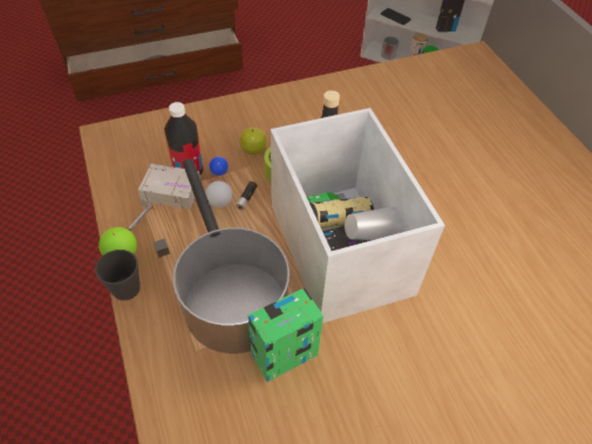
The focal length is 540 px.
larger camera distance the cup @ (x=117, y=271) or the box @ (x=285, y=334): the cup
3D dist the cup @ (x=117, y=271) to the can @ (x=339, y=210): 44.2 cm
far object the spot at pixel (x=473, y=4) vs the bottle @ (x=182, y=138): the spot at pixel (x=473, y=4)
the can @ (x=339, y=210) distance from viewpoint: 105.5 cm
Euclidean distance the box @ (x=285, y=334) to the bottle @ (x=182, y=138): 50.3 cm
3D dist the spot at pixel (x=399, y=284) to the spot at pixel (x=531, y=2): 86.0 cm
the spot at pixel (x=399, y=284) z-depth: 98.3 cm
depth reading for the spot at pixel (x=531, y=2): 137.2 cm
